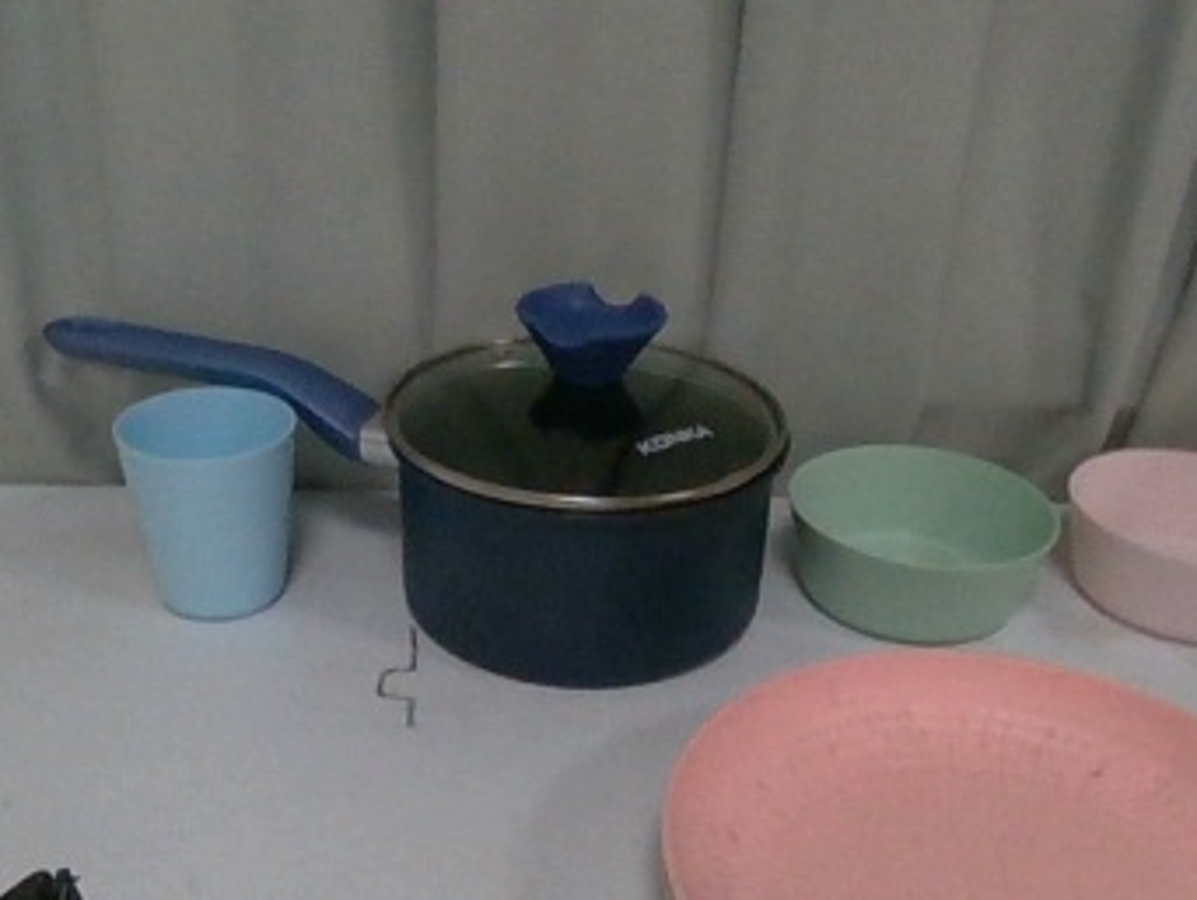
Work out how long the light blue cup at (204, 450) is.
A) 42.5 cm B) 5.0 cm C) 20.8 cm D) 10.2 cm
D) 10.2 cm
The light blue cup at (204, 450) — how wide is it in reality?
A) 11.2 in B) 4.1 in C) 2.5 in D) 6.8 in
C) 2.5 in
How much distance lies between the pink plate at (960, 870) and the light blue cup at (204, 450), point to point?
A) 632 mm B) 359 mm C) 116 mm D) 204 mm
B) 359 mm
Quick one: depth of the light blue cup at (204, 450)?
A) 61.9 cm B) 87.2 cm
A) 61.9 cm
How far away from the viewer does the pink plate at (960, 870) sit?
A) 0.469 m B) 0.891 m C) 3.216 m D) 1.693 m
A) 0.469 m
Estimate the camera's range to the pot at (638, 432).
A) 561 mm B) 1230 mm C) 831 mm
A) 561 mm
